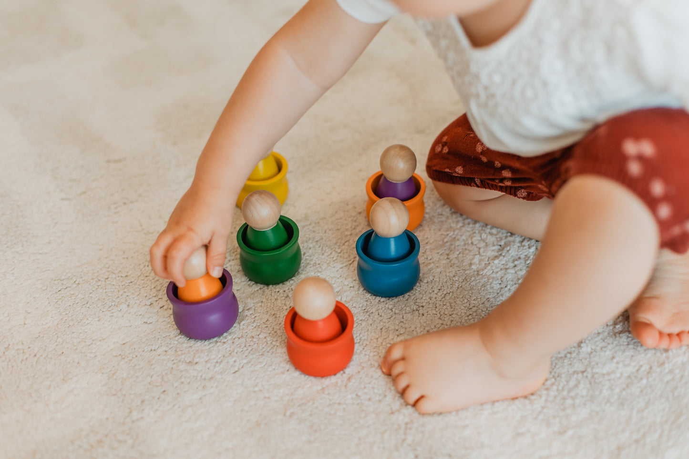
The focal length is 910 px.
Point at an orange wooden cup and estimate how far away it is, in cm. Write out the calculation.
Location: (322, 351)
Edges: (289, 358), (354, 335)
Size in the image = √((354 − 289)² + (358 − 335)²) = 69 px
Actual size ≈ 5.1 cm
Distance from the camera = focal length × actual size / size in the image = 910 × 5.1 / 69 = 67.3 cm
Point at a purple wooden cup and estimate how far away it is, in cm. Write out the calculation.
Location: (205, 311)
Edges: (173, 319), (238, 303)
Size in the image = √((238 − 173)² + (319 − 303)²) = 67 px
Actual size ≈ 5.3 cm
Distance from the camera = focal length × actual size / size in the image = 910 × 5.3 / 67 = 72.0 cm
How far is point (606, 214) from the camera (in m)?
0.59
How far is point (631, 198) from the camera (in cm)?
58.4
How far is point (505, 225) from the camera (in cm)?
81.2
